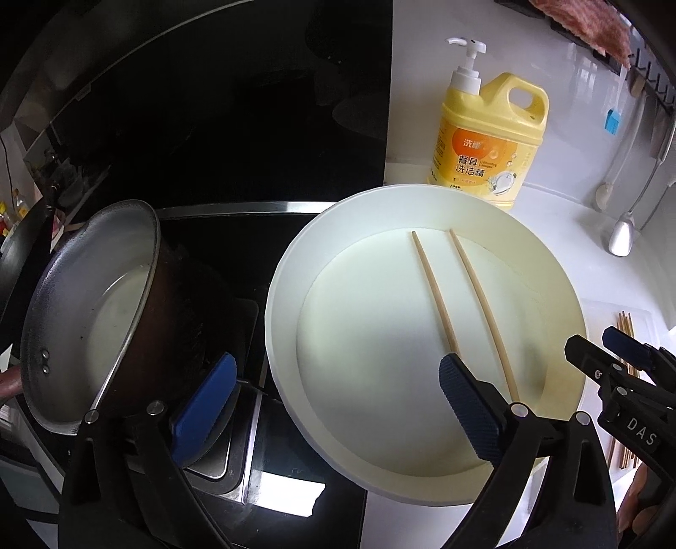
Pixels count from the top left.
Point <228, 143> is at a depth of 27.7cm.
Point <363, 430> is at a depth of 18.0cm.
Point <164, 260> is at a depth of 13.2cm.
Point <470, 91> is at a depth of 19.2cm.
Point <325, 482> is at a depth of 17.3cm.
Point <121, 304> is at a depth of 19.7cm.
From the lens, point <407, 451> is about 16.8cm away.
